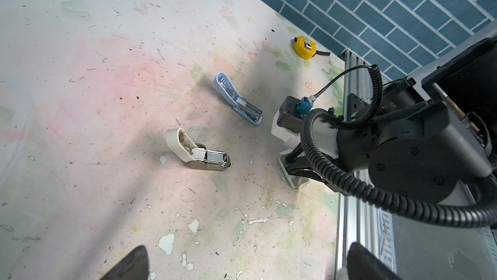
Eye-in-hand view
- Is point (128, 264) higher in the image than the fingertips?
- No.
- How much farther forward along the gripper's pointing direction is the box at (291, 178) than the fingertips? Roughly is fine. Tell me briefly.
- Roughly 9 in.
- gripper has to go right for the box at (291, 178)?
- yes
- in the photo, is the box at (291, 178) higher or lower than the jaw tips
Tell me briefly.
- The box at (291, 178) is higher in the photo.
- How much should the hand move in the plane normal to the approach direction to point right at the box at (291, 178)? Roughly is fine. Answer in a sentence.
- You'd move 3 in to the right and 5 in down.
